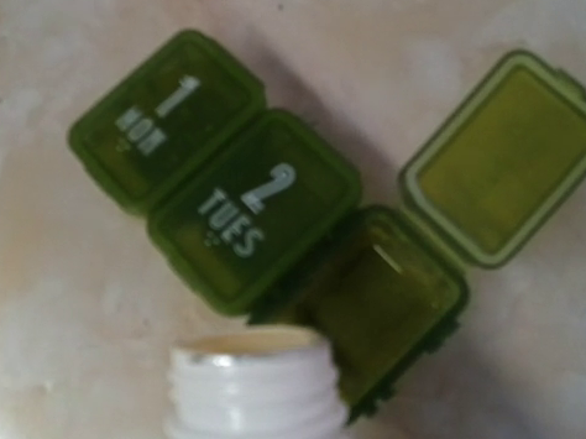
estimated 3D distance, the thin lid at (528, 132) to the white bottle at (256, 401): 8 cm.
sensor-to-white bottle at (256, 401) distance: 8 cm.
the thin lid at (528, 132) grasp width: 3 cm.
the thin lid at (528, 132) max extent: 4 cm.
